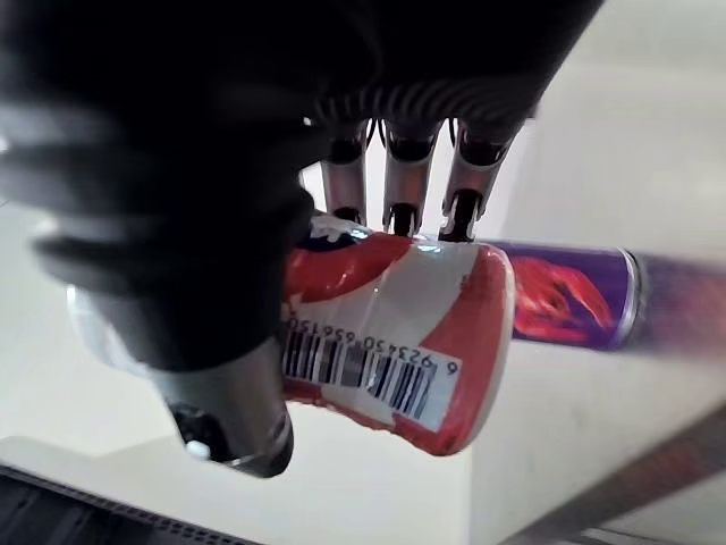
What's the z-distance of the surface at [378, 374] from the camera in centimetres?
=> 9.0
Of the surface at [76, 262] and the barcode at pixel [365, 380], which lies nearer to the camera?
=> surface at [76, 262]
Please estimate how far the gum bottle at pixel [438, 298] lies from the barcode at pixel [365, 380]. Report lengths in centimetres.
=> 2.9
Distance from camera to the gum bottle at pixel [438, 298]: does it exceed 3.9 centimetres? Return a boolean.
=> true
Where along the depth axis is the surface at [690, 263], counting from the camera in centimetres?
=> 13.4
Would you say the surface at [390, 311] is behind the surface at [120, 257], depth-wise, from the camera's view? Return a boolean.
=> true
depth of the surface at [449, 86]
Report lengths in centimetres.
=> 6.6
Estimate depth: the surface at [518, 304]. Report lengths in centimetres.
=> 18.9
